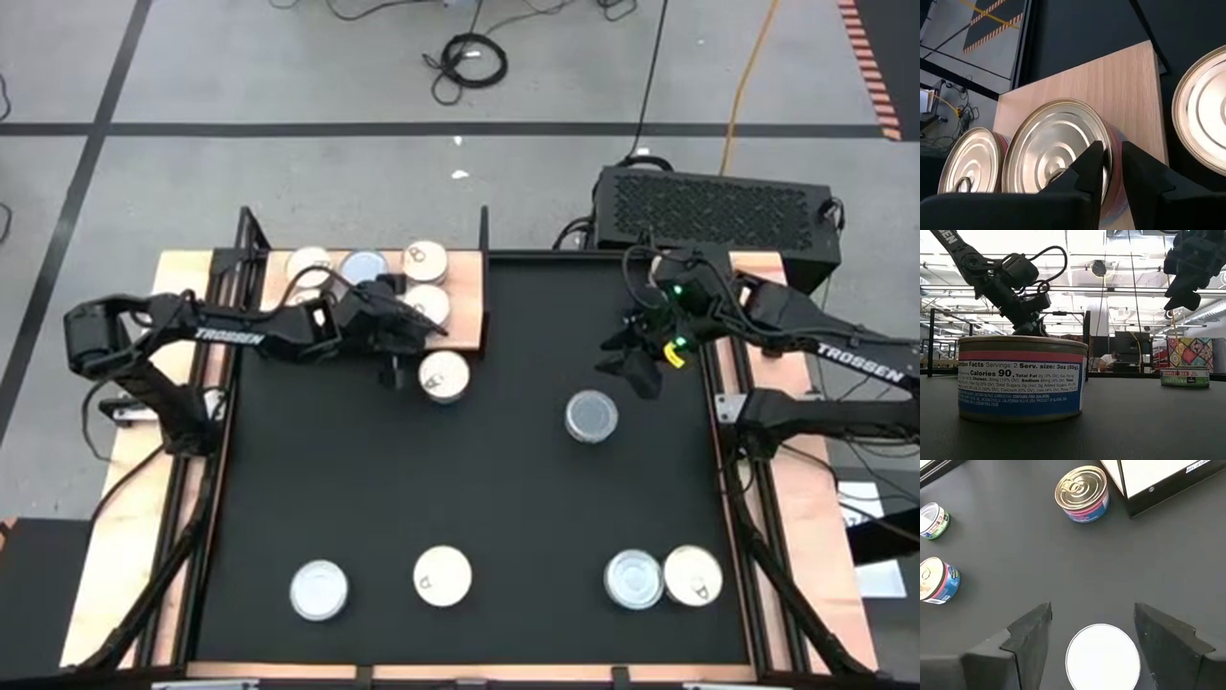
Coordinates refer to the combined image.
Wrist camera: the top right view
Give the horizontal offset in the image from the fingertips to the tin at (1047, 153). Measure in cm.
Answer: From here, 4.0 cm left.
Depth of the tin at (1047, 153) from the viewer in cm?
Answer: Approximately 13.6 cm.
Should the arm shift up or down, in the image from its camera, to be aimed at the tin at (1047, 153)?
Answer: In the picture, down.
